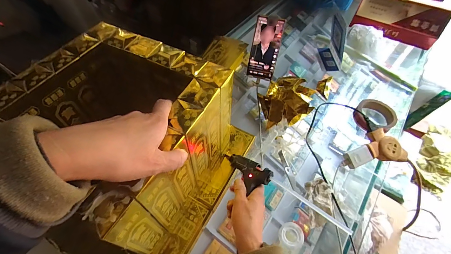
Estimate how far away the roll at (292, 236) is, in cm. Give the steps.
Opposite edges: (291, 222), (291, 250)
True size across the line of sight ≈ 5.6 cm
Apparent size = 250 - 222 = 28 px
Focal length ≈ 230 px
Depth = focal length * true size / apparent size = 230 * 5.6 / 28 = 46.0 cm
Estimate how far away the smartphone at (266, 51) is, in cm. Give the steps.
Opposite edges: (272, 15), (259, 79)
True size across the line of sight ≈ 17.6 cm
Apparent size = sqrt((272 - 259)^2 + (79 - 15)^2) = 65 px
Depth = focal length * true size / apparent size = 230 * 17.6 / 65 = 62.3 cm
